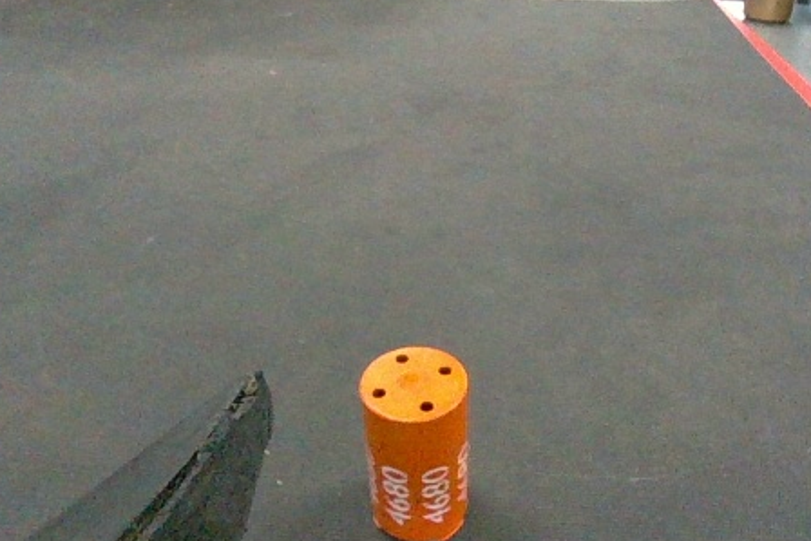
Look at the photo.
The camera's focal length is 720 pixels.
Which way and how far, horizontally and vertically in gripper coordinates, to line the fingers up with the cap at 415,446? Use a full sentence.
The in-plane displacement from the gripper axis to the cap at 415,446 amounts to 3.7 centimetres to the left and 15.0 centimetres down.
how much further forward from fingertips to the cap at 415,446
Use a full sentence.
In the gripper's forward direction, the gap from the tips to the cap at 415,446 measures 13.0 centimetres.
